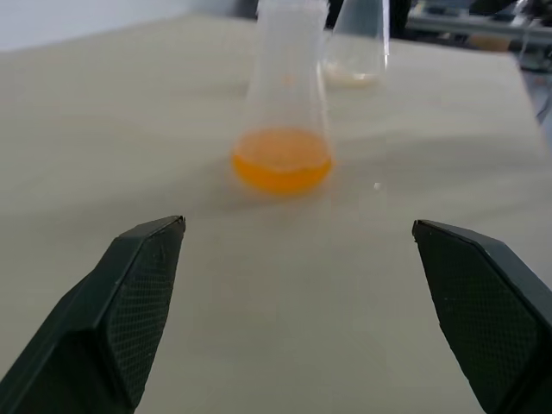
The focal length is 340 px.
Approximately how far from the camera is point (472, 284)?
0.07m

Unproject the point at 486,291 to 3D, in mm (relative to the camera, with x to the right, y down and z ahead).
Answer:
(43, 17, 68)

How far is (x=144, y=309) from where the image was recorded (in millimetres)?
70

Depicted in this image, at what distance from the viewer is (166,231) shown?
0.09m

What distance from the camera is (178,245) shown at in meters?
0.10

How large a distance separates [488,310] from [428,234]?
0.097 feet

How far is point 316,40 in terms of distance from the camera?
222mm

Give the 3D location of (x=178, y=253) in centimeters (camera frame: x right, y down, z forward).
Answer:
(-2.7, 1.3, 9.5)

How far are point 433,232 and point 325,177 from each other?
0.20m

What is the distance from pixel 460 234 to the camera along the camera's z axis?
8.1 cm

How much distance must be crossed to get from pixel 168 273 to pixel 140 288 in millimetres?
18

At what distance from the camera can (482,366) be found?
69 mm

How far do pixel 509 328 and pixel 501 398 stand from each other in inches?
0.56

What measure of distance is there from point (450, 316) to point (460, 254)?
0.052 ft

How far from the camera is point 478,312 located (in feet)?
0.23

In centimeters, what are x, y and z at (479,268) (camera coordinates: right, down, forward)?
(4.3, 1.3, 7.1)

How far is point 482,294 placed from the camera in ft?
0.23
